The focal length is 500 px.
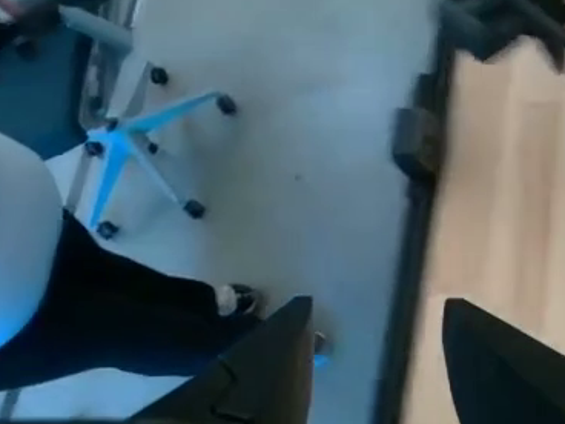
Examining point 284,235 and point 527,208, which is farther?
point 284,235

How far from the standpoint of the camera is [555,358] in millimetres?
71

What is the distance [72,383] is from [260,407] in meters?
1.97

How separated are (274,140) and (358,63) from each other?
36.9 cm

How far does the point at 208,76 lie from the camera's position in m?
1.95

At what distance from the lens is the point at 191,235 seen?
1.74 meters

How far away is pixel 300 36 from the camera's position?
69.94 inches

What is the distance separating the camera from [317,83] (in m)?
1.67

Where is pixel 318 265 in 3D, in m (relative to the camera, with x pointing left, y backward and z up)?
(-0.109, -1.446, -0.154)

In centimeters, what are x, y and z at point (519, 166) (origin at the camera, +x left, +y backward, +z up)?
(-20.3, -40.8, 3.9)

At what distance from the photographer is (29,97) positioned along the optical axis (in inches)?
56.66

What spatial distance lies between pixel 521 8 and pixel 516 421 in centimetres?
26.0

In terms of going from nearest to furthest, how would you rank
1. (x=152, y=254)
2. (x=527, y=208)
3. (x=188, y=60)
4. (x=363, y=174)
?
(x=527, y=208) < (x=363, y=174) < (x=152, y=254) < (x=188, y=60)

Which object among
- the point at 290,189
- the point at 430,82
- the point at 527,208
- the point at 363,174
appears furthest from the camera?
the point at 290,189

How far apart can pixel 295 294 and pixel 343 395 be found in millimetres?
320

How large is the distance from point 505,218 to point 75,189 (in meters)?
1.98

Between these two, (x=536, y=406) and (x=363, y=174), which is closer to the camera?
(x=536, y=406)

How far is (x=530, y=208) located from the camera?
1.289ft

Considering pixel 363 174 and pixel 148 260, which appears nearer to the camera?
pixel 363 174

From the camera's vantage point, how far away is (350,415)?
1255 millimetres

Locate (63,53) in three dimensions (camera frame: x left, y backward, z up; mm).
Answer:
(594, -1460, 435)

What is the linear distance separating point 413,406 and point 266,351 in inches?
14.24

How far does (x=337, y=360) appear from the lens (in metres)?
1.32
